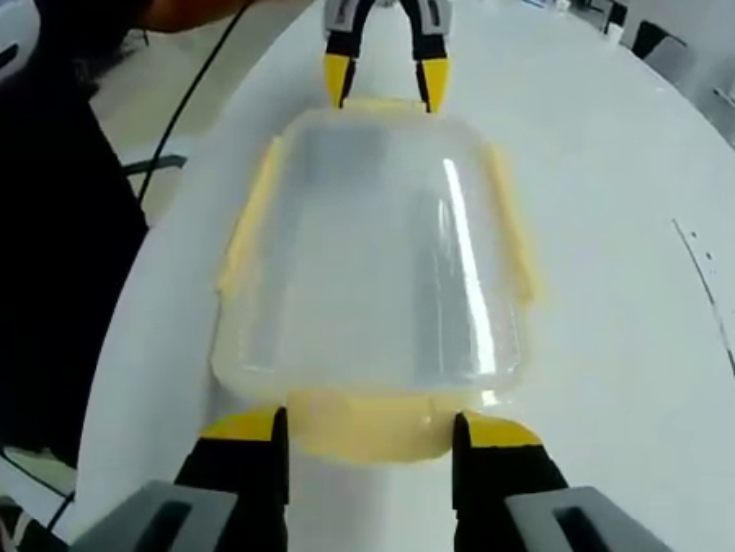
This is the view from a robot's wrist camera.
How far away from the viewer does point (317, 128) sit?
23.9 centimetres
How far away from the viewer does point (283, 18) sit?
306.7 centimetres
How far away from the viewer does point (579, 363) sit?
20.7 centimetres
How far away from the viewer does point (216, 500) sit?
5.6 centimetres
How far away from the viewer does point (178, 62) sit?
238.4 centimetres
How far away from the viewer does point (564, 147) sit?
35.5 centimetres
